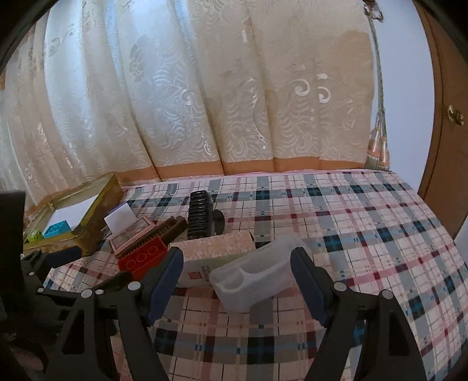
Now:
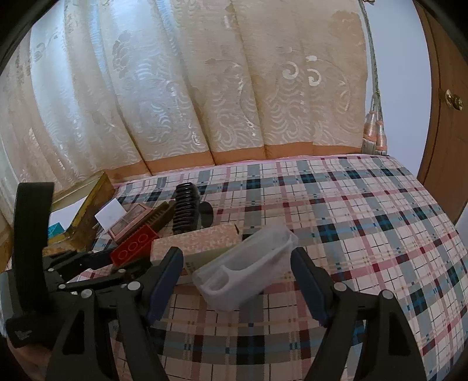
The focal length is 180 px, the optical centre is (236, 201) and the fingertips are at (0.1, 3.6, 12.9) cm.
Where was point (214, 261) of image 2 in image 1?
[232, 265]
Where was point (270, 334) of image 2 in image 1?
[279, 335]
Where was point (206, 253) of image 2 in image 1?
[223, 257]
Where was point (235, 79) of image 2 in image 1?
[249, 92]
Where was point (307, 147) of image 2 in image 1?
[314, 161]
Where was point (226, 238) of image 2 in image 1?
[241, 245]
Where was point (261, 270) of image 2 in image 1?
[274, 274]
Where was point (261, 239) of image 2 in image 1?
[276, 246]
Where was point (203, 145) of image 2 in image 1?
[214, 155]
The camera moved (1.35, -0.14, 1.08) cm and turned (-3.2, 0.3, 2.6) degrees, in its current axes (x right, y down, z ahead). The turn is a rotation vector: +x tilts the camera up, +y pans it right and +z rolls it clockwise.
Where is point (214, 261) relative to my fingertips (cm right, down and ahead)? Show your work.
In image 1: (232, 265)
Lens distortion: small
With the camera's turn undone = (232, 265) rotated by (3.2, -0.3, -2.6) degrees = (234, 254)
Disparity in x = 234 - 214 = 20 px
Pixels from centre = 234 - 236 = -2 px
Depth = (focal length · move right - pixels from centre · move ahead) / disparity = (180 · 1.35 - (-2) · 1.08) / 20 = (243 - (-2.16)) / 20 = 245.16 / 20 = 12.3 cm
Right of the camera ≈ -1.5 cm
Down from the camera ≈ 4.3 cm
Offset = (right, down, depth) - fingertips = (-1.5, 4.3, 12.3) - (0.1, 3.6, 12.9) = (-1.6, 0.7, -0.6) cm
Between the fingers? yes
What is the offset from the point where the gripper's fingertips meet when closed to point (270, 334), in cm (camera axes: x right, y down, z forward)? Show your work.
In image 1: (279, 335)
Lens distortion: too large to triangulate
Depth ≈ 11.0 cm
Right of the camera ≈ 2.7 cm
Down from the camera ≈ 10.3 cm
Offset = (right, down, depth) - fingertips = (2.7, 10.3, 11.0) - (0.1, 3.6, 12.9) = (2.6, 6.7, -1.9) cm
Between the fingers? no
